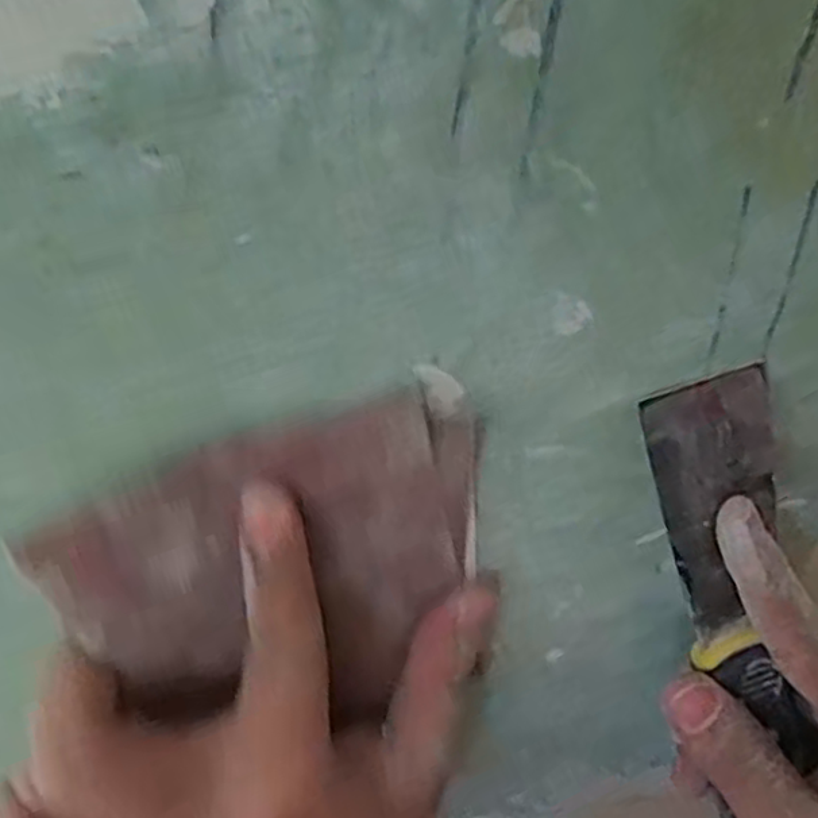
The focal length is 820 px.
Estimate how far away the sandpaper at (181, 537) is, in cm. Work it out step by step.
Edge pixels: (32, 586), (481, 420)
Actual size ≈ 13.1 cm
Apparent size = √((481 − 32)² + (586 − 420)²) = 479 px
Depth = focal length × actual size / apparent size = 820 × 13.1 / 479 = 22.4 cm
